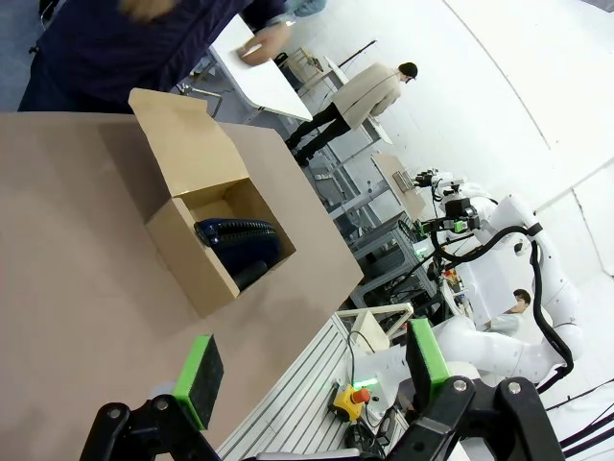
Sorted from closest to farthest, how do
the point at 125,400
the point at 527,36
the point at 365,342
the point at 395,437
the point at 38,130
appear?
the point at 125,400, the point at 38,130, the point at 395,437, the point at 365,342, the point at 527,36

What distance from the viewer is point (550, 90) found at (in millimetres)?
3121

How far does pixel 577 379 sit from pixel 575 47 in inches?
143.46

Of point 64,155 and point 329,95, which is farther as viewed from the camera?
point 329,95

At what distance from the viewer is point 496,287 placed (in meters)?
2.38

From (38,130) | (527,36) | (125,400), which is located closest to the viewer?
(125,400)

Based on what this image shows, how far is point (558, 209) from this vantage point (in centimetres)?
343.5

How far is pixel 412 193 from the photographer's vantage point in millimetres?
2769

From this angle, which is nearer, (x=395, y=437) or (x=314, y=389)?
(x=314, y=389)

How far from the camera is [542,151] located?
3.36m

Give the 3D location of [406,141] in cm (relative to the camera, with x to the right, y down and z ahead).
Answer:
(120.7, -114.6, 403.1)

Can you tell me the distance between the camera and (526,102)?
329.9 cm

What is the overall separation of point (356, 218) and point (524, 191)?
6.942 ft

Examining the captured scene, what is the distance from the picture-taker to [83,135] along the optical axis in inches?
19.50

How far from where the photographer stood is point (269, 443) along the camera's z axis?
2.151 ft

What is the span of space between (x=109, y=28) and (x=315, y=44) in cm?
429.6

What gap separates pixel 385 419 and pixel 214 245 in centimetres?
86.2

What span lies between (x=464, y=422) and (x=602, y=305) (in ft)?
13.95

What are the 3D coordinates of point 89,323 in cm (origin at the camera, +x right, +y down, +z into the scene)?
(-27.9, 11.2, 37.7)

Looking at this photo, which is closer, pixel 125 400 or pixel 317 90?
pixel 125 400

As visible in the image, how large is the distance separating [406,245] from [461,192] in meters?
1.63

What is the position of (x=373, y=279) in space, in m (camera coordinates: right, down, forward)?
(0.532, 0.354, 2.741)

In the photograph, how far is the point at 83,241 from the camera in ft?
1.39
